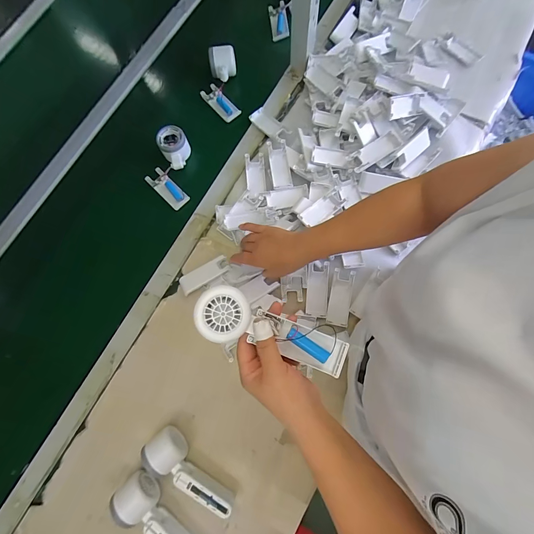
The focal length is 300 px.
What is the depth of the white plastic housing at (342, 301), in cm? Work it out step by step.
Endpoints: (345, 268), (335, 326)
Real size: about 11.0 cm
Size in the image = sqrt((345 - 335)^2 + (326 - 268)^2) = 59 px
Distance = focal length * real size / size in the image = 300 * 11.0 / 59 = 55.9 cm
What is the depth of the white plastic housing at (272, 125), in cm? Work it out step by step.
Endpoints: (253, 112), (285, 139)
Real size: about 9.1 cm
Size in the image = sqrt((285 - 253)^2 + (139 - 112)^2) = 42 px
Distance = focal length * real size / size in the image = 300 * 9.1 / 42 = 65.0 cm
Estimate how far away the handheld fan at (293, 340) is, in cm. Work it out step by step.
Endpoints: (195, 305), (346, 356)
Real size: about 16.9 cm
Size in the image = sqrt((346 - 195)^2 + (356 - 305)^2) = 159 px
Distance = focal length * real size / size in the image = 300 * 16.9 / 159 = 31.9 cm
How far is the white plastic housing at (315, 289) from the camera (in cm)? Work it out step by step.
Endpoints: (319, 260), (315, 317)
Real size: about 10.8 cm
Size in the image = sqrt((319 - 315)^2 + (317 - 260)^2) = 57 px
Distance = focal length * real size / size in the image = 300 * 10.8 / 57 = 56.8 cm
